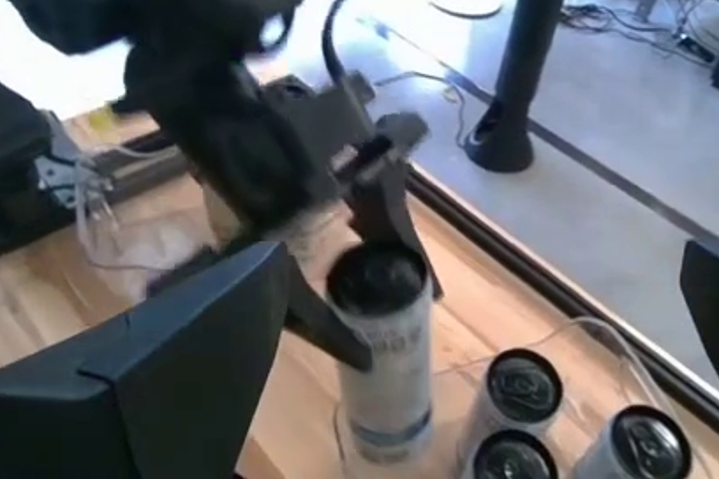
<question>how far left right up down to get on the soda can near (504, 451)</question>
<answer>3.1 cm to the right and 23.9 cm down</answer>
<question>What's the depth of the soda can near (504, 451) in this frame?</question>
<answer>35.6 cm</answer>
